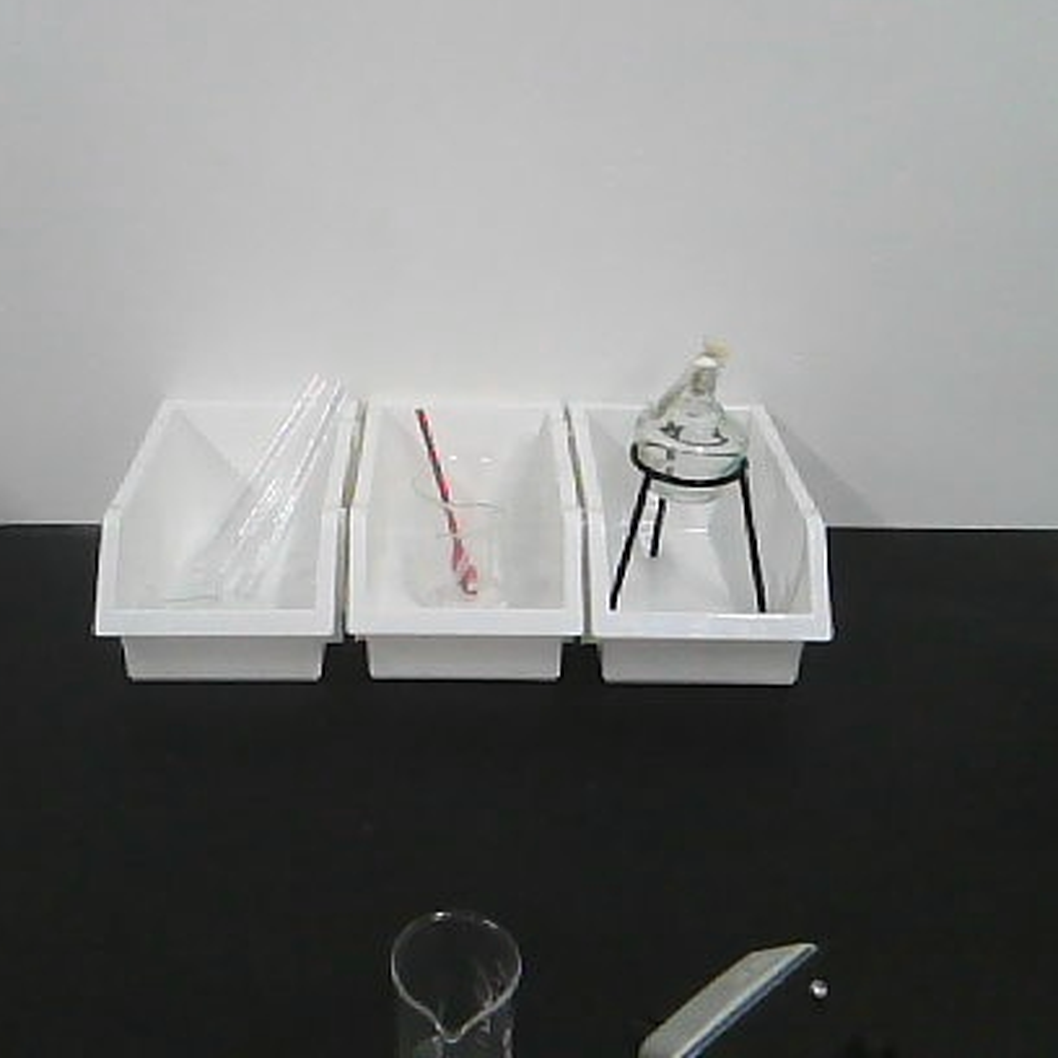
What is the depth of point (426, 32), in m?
0.90
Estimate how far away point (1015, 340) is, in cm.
99.6
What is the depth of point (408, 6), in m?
0.89
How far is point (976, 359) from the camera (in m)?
1.00
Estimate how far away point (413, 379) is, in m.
1.01
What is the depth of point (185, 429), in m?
1.00
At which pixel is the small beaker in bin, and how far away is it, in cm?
(478, 522), 100.1 cm
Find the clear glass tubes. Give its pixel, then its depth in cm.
(278, 496), 99.8 cm
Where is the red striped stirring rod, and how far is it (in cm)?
(468, 574), 96.0 cm
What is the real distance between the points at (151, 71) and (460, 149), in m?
0.23
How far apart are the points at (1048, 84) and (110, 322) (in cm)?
71.2
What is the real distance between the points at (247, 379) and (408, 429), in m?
0.13
